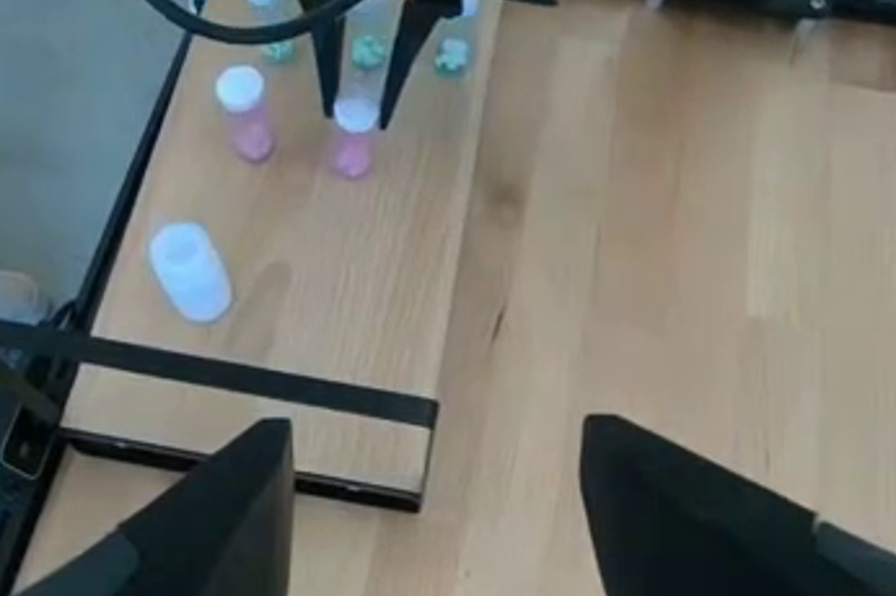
Query: With respect to the gripper, is the pink bottle located at (236, 81) located on the left or on the right? Tell me briefly.
Result: From what I can see, left.
Query: With respect to the gripper, is the white bottle located at (185, 263) located on the left or on the right? Tell me briefly.
Result: From what I can see, left.
Query: From this vantage point, how far off is the pink bottle located at (236, 81) (millimetres)? Answer in a sentence.
Result: It's 462 millimetres away.
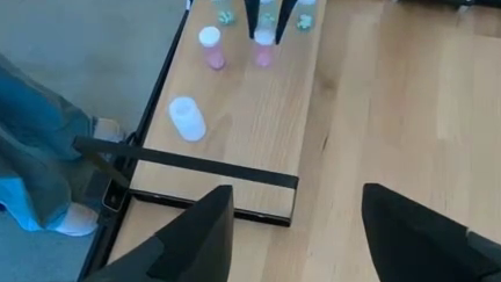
Query: With respect to the gripper, is the cap located at (262, 35) located on the left or on the right? Tell me briefly.
Result: From what I can see, left.
Query: With respect to the gripper, is the white bottle located at (184, 114) located on the left or on the right? Tell me briefly.
Result: From what I can see, left.
Query: From this vantage point, how far off is the pink bottle located at (211, 33) (millimetres)? Answer in a sentence.
Result: It's 462 millimetres away.
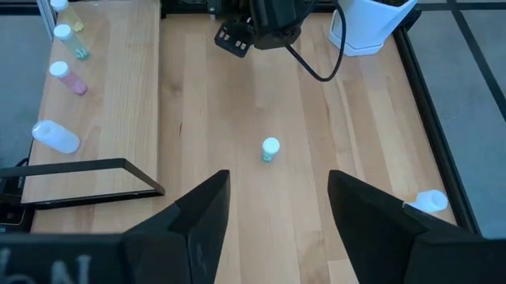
Query: With respect to the gripper, is the white-capped bottle located at (51, 134) located on the left or on the right? Tell me briefly.
Result: From what I can see, left.
Query: From this vantage point, how far off is the white-capped bottle located at (51, 134) (millimetres)? Answer in a sentence.
Result: It's 356 millimetres away.
